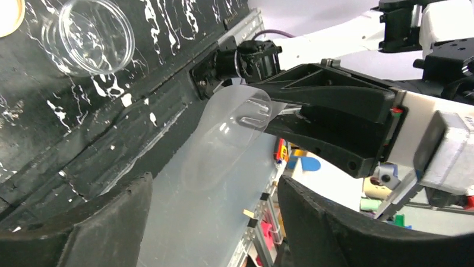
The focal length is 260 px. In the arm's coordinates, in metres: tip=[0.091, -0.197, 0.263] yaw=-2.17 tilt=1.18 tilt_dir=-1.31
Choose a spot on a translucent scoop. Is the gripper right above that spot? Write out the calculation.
Translucent scoop: at (237, 114)
Spot straight below the gripper: (23, 148)
Error right in the picture ≈ 0.051 m
Error up in the picture ≈ 0.036 m
Picture right, in the arm's axes = (cos(yaw), sin(yaw)) = (cos(-2.17), sin(-2.17)) = (-0.564, -0.826)
Picture up, in the arm's axes = (-sin(yaw), cos(yaw)) = (0.826, -0.564)
Move = error right × picture right + error up × picture up = 0.051 × (-0.564, -0.826) + 0.036 × (0.826, -0.564) = (0.001, -0.062) m
New position = tip + move = (0.091, -0.197) + (0.001, -0.062) = (0.092, -0.259) m
Distance to move = √(0.001² + (-0.062)²) = 0.062 m
Lined up (within 0.02 m)? 0.062 ≥ 0.02, so no
